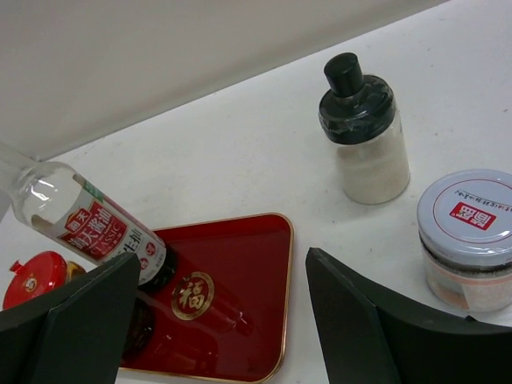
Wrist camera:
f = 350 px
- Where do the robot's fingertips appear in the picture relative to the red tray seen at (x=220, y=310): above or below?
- The robot's fingertips appear above the red tray seen at (x=220, y=310) in the picture.
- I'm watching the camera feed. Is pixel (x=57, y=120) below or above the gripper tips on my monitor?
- In the picture, pixel (x=57, y=120) is above the gripper tips.
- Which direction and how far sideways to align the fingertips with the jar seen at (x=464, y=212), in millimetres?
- The side offset from the fingertips to the jar seen at (x=464, y=212) works out to 141 mm to the right.
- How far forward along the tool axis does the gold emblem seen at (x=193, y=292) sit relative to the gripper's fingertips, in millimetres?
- Along where the gripper points, the separation between its tips and the gold emblem seen at (x=193, y=292) is 96 mm.
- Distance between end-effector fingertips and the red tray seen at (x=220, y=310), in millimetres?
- Distance from the claw tips to the red tray is estimated at 215 mm.
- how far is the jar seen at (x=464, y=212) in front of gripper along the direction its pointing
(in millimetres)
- The jar seen at (x=464, y=212) lies ahead of the gripper tips, along the gripper axis, by 47 mm.
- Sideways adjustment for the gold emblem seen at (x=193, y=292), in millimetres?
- Measured left/right from the fingertips, the gold emblem seen at (x=193, y=292) sits 38 mm to the left.
